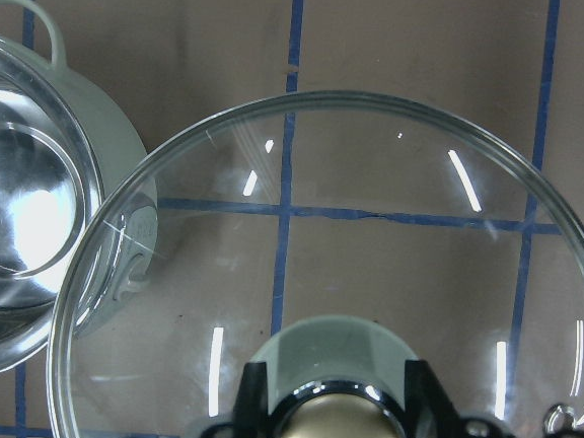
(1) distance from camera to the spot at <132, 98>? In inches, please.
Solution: approximately 17.1 in
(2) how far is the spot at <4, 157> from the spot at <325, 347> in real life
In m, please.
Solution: approximately 0.367 m
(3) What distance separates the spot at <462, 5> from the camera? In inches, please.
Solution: approximately 16.6 in
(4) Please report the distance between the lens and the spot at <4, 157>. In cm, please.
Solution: approximately 40.0 cm
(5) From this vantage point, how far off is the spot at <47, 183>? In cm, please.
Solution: approximately 40.3 cm
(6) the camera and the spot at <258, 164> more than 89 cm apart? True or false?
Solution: false
